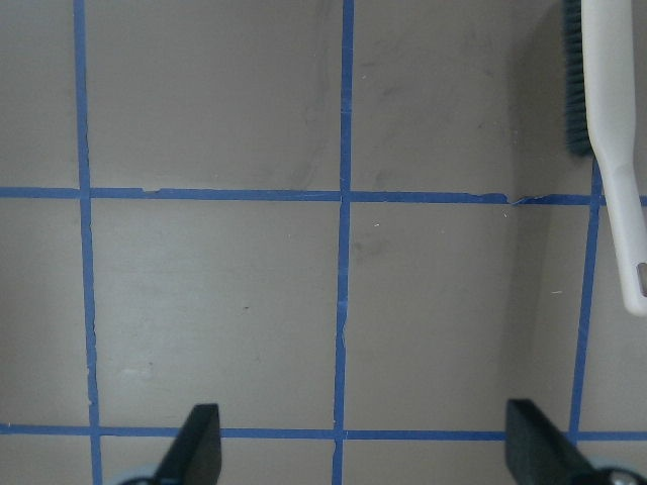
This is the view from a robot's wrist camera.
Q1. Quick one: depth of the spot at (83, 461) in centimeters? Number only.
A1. 47.6

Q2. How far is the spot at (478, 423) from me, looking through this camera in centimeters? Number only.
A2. 47.3

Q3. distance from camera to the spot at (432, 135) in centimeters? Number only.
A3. 43.6

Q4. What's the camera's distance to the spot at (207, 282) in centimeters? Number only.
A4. 45.3

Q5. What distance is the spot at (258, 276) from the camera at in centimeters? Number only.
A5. 45.2

